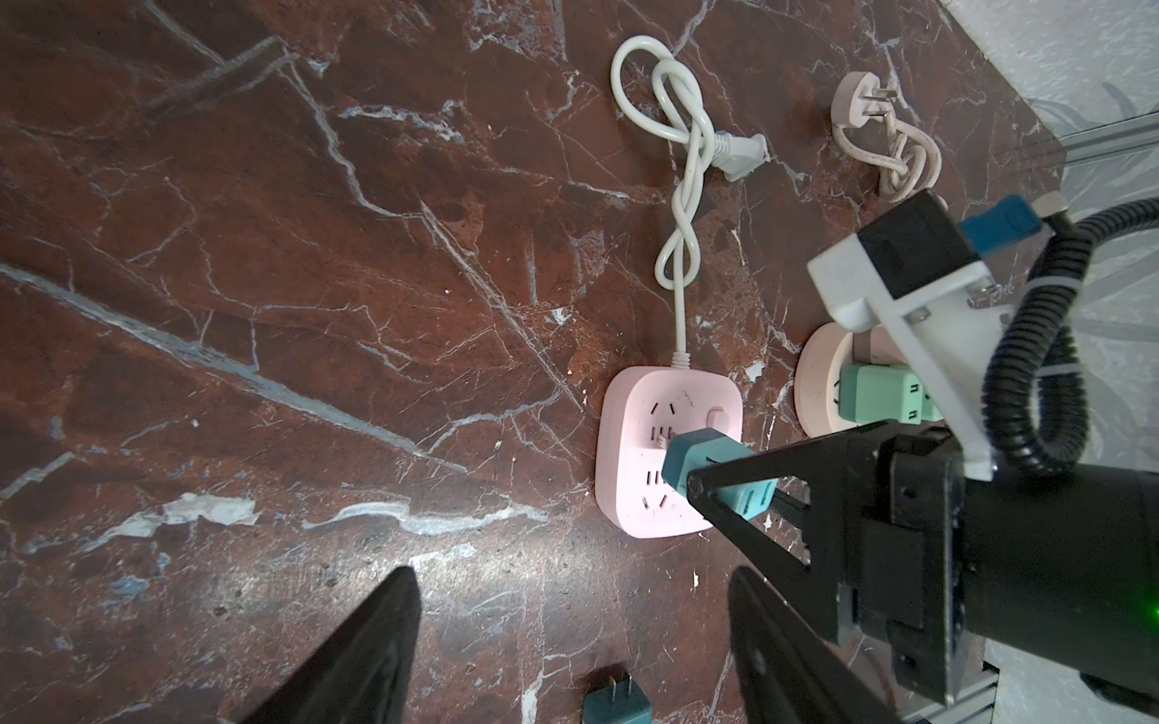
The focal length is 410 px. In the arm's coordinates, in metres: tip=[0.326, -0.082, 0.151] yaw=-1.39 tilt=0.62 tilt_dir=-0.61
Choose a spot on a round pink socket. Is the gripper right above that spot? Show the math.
Round pink socket: pixel (815, 376)
Where the gripper would land: (453, 449)
Error right in the image: about 0.281 m
Error up in the image: about 0.028 m
Image right, in the arm's axes = (cos(yaw), sin(yaw)) = (cos(-1.39), sin(-1.39)) = (0.180, -0.984)
Image up, in the arm's axes = (-sin(yaw), cos(yaw)) = (0.984, 0.180)
Move = error right * image right + error up * image up = 0.281 * (0.180, -0.984) + 0.028 * (0.984, 0.180) = (0.078, -0.271) m
New position = tip + move = (0.326, -0.082) + (0.078, -0.271) = (0.404, -0.353) m
Length of the move = sqrt(0.078^2 + (-0.271)^2) = 0.282 m
Lined up (within 0.02 m)? 0.282 >= 0.02, so no
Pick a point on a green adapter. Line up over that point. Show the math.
Green adapter: pixel (879, 396)
Where the gripper would land: (453, 449)
Error right in the image: about 0.295 m
Error up in the image: about 0.017 m
Image right, in the arm's axes = (cos(yaw), sin(yaw)) = (cos(-1.39), sin(-1.39)) = (0.180, -0.984)
Image up, in the arm's axes = (-sin(yaw), cos(yaw)) = (0.984, 0.180)
Move = error right * image right + error up * image up = 0.295 * (0.180, -0.984) + 0.017 * (0.984, 0.180) = (0.070, -0.287) m
New position = tip + move = (0.326, -0.082) + (0.070, -0.287) = (0.396, -0.369) m
Length of the move = sqrt(0.070^2 + (-0.287)^2) = 0.295 m
Lined up before the move (within 0.02 m)? 0.295 >= 0.02, so no
